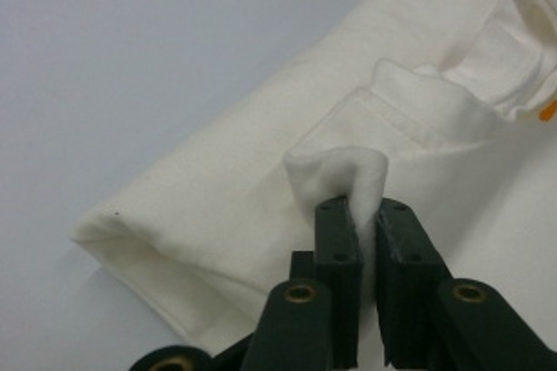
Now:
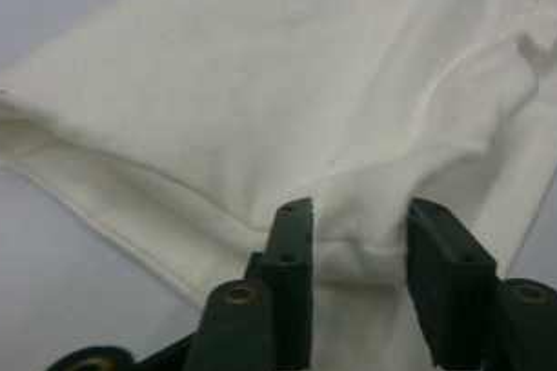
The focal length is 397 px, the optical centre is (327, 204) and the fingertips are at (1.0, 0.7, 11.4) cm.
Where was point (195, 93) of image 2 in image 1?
[288, 210]
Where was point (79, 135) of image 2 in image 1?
[178, 251]
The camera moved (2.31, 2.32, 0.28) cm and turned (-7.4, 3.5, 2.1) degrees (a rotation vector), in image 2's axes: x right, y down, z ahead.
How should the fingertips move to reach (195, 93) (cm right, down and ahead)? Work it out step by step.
Same point in image 1: (288, 210)
Lens distortion: small
Without the rotation = (288, 210) rotated by (7.4, -3.5, -2.1) degrees = (262, 160)
Disparity in x = 262 - 195 = 67 px
Pixels from centre = 262 - 327 = -65 px
Depth = (focal length × move right - pixels from centre × move ahead) / disparity = (397 × 2.31 - (-65) × 0.28) / 67 = (917.07 - (-18.2)) / 67 = 935.27 / 67 = 14.0 cm
Right of the camera = (x - centre x) × depth / focal length = (195 - 327) × 14.0 / 397 = -4.7 cm
Down from the camera = (y - centre y) × depth / focal length = (93 - 204) × 14.0 / 397 = -3.9 cm
Offset = (right, down, depth) - fingertips = (-4.7, -3.9, 14.0) - (1.0, 0.7, 11.4) = (-5.7, -4.6, 2.6) cm
If I closed now, would that point be between the fingertips? no
